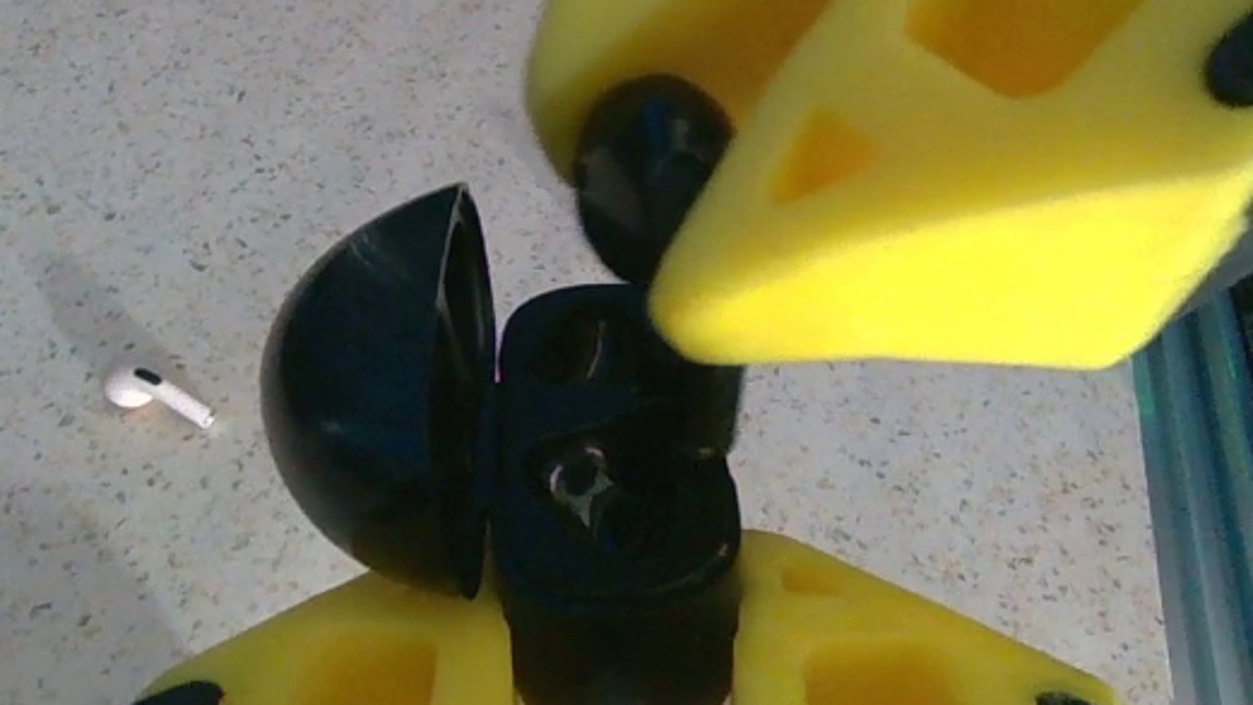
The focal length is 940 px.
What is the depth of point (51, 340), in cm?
27.2
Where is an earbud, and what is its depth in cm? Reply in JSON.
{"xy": [135, 388], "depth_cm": 25.5}
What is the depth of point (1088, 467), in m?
0.317
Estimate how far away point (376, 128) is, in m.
0.360
